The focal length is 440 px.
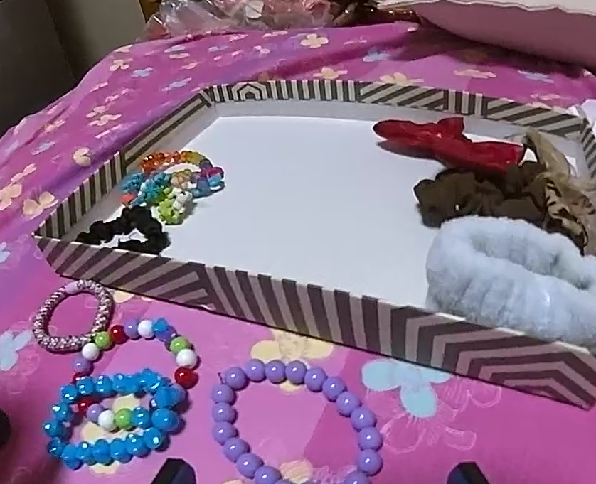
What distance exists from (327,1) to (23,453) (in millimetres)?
917

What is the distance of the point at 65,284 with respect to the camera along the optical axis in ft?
0.883

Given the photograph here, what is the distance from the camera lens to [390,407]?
163mm

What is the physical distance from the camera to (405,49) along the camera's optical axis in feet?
1.697

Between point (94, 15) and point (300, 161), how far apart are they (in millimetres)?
1632

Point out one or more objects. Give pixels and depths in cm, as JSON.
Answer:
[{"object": "striped tray", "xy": [408, 336], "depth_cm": 16.3}]

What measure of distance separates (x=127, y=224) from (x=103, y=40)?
1.627 metres

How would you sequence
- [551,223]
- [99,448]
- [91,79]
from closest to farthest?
[99,448] → [551,223] → [91,79]

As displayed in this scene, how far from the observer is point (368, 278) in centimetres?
22.0

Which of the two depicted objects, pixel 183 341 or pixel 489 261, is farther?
pixel 183 341

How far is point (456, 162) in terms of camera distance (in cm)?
23.9

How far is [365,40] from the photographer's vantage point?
0.605 metres

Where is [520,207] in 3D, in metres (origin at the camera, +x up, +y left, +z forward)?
(0.025, -0.121, 0.219)

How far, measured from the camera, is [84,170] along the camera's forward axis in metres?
0.397

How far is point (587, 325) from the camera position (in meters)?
0.136

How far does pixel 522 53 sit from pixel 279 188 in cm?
44.3

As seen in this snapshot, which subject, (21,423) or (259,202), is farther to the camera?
(259,202)

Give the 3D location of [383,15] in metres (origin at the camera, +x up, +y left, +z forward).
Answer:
(0.486, -0.167, 0.817)
